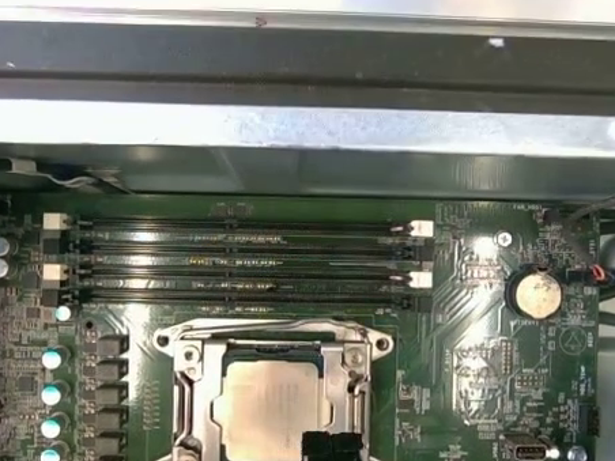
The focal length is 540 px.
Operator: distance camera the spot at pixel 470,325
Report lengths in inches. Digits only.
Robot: 9.3
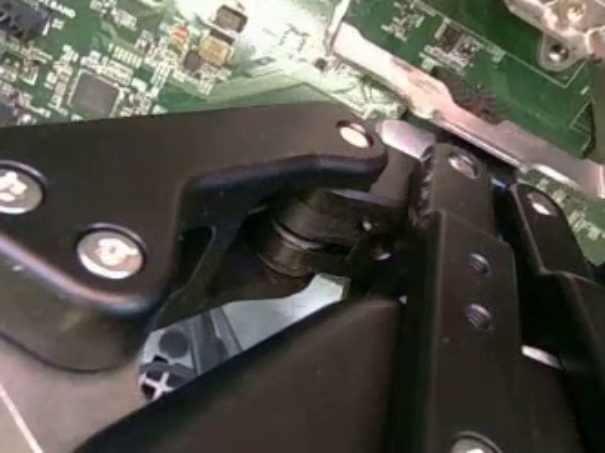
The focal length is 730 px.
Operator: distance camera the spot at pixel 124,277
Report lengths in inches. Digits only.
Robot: 2.8
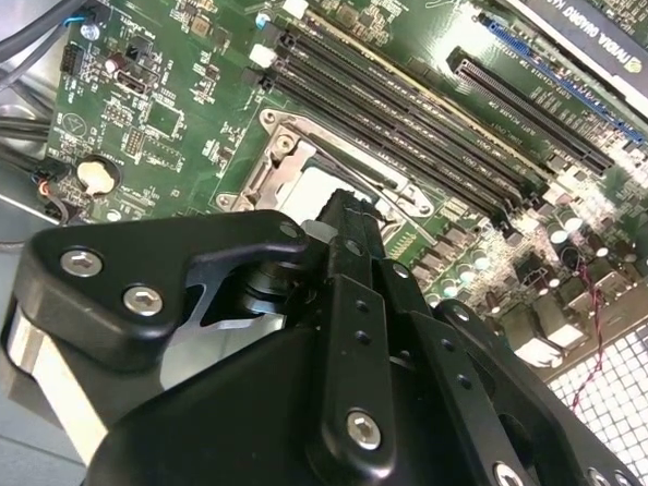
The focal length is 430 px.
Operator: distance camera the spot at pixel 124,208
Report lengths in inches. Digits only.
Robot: 9.8
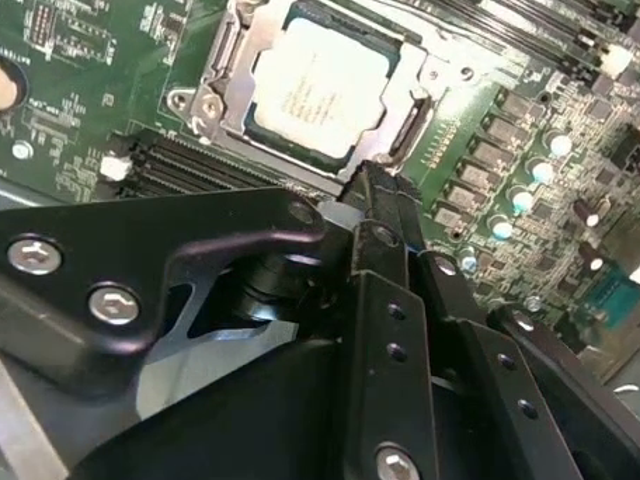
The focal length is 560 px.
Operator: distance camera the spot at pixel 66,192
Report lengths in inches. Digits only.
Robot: 9.3
